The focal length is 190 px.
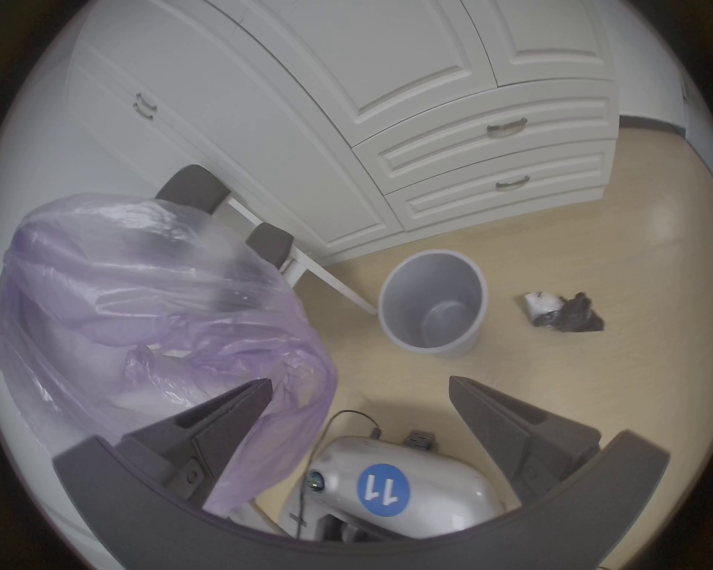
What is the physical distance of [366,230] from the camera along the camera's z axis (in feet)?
2.45

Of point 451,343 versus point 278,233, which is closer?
point 451,343

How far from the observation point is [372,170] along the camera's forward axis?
0.51 meters

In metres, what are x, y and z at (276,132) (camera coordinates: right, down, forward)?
(-0.218, -0.423, 0.418)

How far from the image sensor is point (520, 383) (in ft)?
1.18

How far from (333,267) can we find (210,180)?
674mm

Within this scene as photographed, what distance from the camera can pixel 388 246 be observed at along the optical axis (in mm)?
818

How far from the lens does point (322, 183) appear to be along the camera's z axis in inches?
22.39

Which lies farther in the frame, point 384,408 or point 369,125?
point 384,408

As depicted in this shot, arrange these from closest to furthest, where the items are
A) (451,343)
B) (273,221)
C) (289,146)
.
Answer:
(451,343) → (289,146) → (273,221)

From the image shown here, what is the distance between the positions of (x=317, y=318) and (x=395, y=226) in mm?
537

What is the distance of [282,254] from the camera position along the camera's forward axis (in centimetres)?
40.4

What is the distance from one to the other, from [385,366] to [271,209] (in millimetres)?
715

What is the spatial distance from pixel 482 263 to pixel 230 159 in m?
0.90

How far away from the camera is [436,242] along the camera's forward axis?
705 millimetres

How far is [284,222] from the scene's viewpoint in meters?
0.75

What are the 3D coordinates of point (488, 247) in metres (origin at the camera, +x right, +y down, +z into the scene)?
(0.449, -0.131, 0.570)

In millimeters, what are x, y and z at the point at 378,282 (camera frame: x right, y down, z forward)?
(92, -15, 783)

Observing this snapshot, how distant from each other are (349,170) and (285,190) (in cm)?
24.2

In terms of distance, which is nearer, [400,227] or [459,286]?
[459,286]

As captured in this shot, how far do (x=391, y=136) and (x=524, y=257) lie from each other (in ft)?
1.74

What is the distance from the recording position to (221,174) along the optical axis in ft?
1.76

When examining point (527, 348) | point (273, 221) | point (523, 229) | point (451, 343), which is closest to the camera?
point (451, 343)
